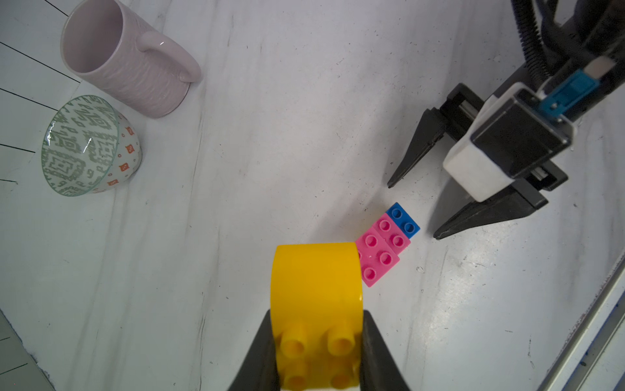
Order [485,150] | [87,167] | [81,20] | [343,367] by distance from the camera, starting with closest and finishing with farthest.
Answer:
[343,367]
[485,150]
[81,20]
[87,167]

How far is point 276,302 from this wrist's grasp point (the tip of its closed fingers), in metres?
0.029

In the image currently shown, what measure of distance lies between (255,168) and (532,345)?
0.329 meters

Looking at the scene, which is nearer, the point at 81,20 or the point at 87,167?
the point at 81,20

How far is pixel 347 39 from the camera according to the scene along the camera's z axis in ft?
0.881

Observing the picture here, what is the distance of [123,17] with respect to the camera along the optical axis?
0.223 metres

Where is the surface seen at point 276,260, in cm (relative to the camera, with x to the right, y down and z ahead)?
(-1.8, 2.3, 8.3)

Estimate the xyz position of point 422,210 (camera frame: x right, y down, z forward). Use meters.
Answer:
(0.105, 0.014, 0.233)

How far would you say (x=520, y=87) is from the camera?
0.353ft

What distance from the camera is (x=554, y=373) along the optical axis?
200 millimetres

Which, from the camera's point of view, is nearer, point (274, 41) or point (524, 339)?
point (524, 339)

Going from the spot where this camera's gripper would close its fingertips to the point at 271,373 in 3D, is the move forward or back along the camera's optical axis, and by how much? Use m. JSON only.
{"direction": "back", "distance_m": 0.022}

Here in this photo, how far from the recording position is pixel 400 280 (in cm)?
22.9

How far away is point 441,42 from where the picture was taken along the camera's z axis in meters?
0.249

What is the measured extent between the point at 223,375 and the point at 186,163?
243mm

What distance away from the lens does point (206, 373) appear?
252mm

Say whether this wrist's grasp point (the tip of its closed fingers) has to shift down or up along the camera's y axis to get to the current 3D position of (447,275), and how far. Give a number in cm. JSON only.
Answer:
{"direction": "down", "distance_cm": 2.4}

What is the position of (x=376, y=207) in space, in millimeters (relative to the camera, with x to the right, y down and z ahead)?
(58, 11, 241)

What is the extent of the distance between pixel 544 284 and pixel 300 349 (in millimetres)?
257

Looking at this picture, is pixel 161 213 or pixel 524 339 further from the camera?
pixel 161 213

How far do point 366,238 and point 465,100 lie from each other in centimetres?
13.7

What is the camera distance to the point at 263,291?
25.1 cm

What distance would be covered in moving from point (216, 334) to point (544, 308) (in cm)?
33.9

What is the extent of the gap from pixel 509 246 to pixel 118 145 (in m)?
0.432

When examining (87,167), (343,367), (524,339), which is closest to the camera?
(343,367)

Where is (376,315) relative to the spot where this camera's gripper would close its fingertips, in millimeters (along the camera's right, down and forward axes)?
(55, 66, 134)

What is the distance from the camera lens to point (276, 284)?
0.256 feet
